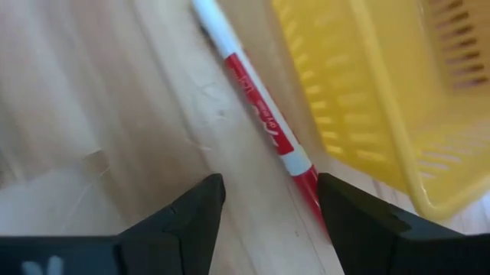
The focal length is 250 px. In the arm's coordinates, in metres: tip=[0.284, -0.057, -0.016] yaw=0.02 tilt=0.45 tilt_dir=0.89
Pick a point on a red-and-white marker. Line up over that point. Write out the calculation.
Red-and-white marker: at (264, 122)
Going straight down, the gripper lands at: (266, 179)
Offset right in the picture ≈ -0.002 m
Offset up in the picture ≈ 0.025 m
Picture right, in the arm's axes = (cos(yaw), sin(yaw)) = (cos(0.02), sin(0.02)) = (1.000, 0.020)
Picture up, in the arm's axes = (-sin(yaw), cos(yaw)) = (-0.020, 1.000)
Move = offset right × picture right + offset up × picture up = -0.002 × (1.000, 0.020) + 0.025 × (-0.020, 1.000) = (-0.003, 0.025) m
Target = tip + move = (0.284, -0.057) + (-0.003, 0.025) = (0.281, -0.032) m
Distance to move = √((-0.003)² + 0.025²) = 0.025 m
Lined up already (within 0.02 m)? 0.025 ≥ 0.02, so no
